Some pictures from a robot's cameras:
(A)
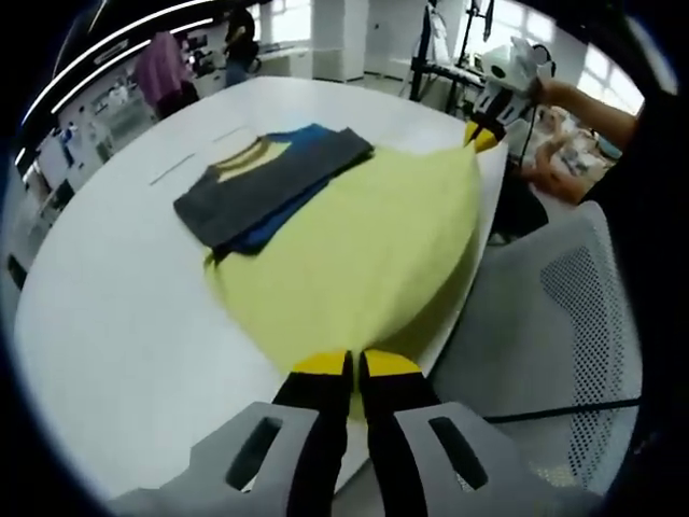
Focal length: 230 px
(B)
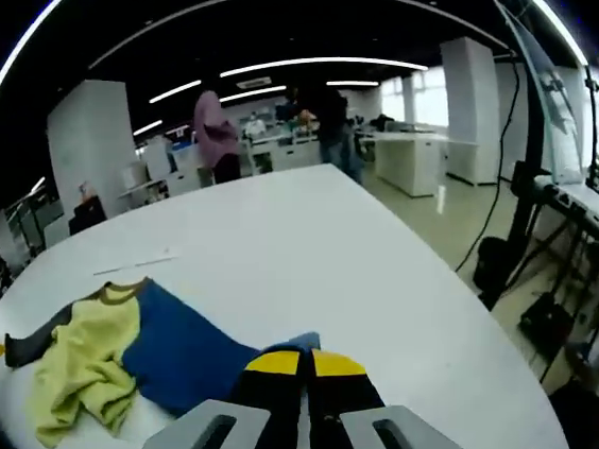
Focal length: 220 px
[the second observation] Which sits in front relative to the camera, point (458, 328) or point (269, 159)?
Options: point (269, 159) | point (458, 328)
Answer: point (458, 328)
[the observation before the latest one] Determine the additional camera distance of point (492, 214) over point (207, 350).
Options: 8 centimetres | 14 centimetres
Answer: 14 centimetres
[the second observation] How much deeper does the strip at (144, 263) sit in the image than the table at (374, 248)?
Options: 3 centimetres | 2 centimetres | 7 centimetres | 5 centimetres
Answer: 7 centimetres
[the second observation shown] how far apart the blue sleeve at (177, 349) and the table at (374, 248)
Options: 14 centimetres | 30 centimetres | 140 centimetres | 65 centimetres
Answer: 30 centimetres
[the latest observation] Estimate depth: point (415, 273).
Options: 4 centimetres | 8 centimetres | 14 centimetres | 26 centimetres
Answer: 26 centimetres
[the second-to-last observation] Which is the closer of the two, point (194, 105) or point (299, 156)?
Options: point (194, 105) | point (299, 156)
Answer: point (299, 156)
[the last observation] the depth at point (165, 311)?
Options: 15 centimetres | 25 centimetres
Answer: 25 centimetres
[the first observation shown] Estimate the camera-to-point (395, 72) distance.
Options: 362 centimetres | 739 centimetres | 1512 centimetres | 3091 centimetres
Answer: 362 centimetres
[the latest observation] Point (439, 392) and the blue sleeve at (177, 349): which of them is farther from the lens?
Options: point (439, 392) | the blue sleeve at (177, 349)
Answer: the blue sleeve at (177, 349)
